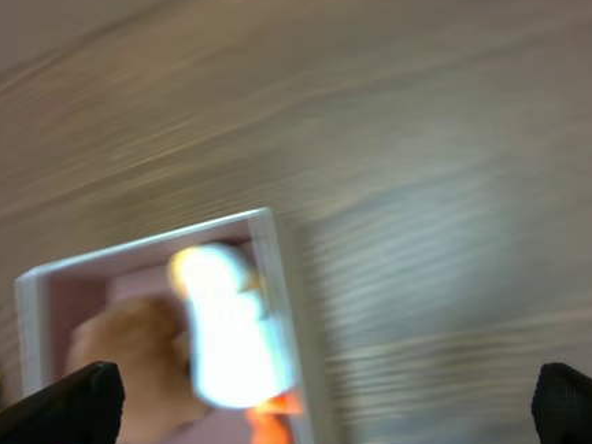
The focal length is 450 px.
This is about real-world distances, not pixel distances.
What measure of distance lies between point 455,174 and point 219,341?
0.221 m

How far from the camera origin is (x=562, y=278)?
1.032ft

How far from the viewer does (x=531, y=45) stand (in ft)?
1.146

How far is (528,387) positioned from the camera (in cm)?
30.9

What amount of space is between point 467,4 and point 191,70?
10.25 inches

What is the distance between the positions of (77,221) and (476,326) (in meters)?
0.378

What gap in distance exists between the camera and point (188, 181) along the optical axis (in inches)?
16.50

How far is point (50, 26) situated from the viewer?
1.632 ft

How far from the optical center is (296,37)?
0.413 metres

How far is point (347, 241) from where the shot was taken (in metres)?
0.366

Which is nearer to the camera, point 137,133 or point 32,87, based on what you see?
point 137,133

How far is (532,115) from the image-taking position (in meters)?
0.340

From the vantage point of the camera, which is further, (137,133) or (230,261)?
(137,133)

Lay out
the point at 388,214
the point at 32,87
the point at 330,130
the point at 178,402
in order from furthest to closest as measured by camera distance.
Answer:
the point at 32,87 → the point at 330,130 → the point at 388,214 → the point at 178,402

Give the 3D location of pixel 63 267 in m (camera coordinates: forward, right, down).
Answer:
(0.345, -0.175, 0.035)

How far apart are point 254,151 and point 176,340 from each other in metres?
0.174

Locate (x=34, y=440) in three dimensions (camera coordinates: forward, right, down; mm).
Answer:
(72, -41, 35)

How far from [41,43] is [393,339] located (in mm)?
481

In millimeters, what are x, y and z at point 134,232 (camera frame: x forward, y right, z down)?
(426, -151, 10)

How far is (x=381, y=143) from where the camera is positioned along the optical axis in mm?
372

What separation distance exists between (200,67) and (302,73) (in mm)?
104

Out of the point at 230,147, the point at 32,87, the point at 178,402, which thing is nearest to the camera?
the point at 178,402
